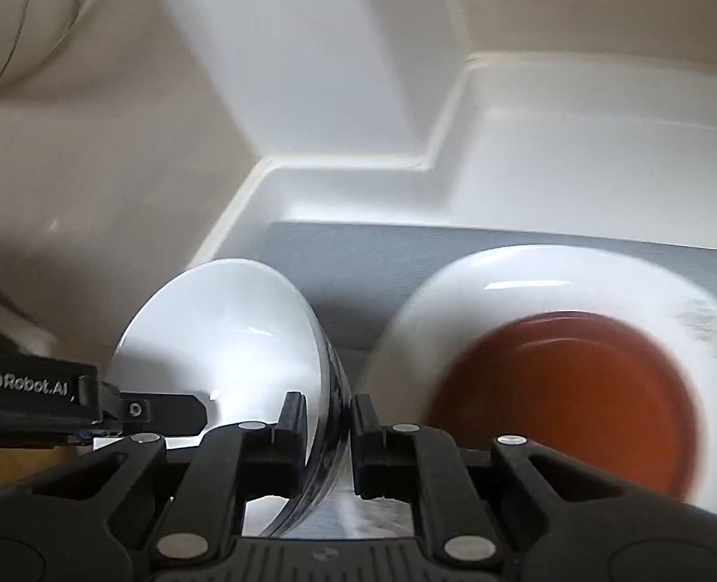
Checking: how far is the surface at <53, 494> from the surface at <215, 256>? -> 31.5cm
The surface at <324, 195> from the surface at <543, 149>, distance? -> 19.3cm
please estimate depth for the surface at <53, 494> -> 6.4cm
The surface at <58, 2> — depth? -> 18.8cm
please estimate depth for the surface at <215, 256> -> 36.7cm
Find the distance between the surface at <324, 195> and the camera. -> 40.5cm
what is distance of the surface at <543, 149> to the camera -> 38.7cm
